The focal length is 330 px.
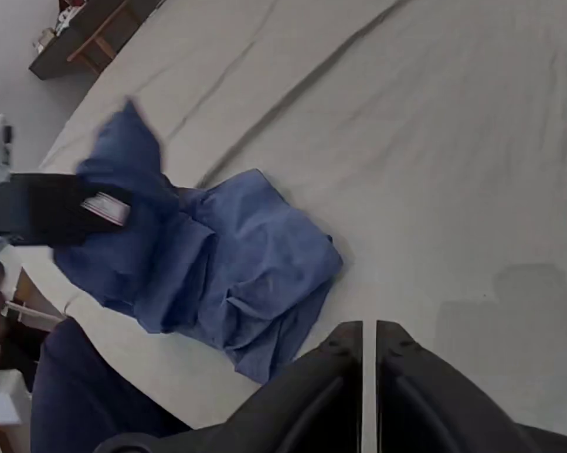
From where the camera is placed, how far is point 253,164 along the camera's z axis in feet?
1.28

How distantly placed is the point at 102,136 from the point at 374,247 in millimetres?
251

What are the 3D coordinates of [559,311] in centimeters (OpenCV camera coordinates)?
(18.5, 6.7, 17.2)

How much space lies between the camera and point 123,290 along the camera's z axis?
10.62 inches

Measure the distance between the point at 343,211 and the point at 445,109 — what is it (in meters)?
0.15

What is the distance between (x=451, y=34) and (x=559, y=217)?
0.27m

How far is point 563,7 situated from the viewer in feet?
0.82

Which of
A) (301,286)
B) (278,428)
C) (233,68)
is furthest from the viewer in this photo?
(233,68)

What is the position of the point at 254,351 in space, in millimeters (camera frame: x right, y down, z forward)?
(-28, 104, 272)

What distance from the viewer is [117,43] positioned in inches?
55.69

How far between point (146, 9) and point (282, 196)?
1.78 meters

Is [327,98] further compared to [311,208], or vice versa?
[327,98]

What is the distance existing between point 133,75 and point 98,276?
0.78m

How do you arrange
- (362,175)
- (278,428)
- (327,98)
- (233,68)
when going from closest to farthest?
(278,428), (362,175), (327,98), (233,68)

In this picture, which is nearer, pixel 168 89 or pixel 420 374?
pixel 420 374

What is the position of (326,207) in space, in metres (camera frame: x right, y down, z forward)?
(0.040, -0.018, 0.312)

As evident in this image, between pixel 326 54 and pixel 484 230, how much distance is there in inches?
12.98

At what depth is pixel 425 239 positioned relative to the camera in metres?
0.25

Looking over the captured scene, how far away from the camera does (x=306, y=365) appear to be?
0.271 ft

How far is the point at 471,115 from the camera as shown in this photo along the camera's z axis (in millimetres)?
270

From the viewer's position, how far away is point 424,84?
31.4 centimetres

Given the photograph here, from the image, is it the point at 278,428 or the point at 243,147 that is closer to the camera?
the point at 278,428

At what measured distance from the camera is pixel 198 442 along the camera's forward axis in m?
0.07
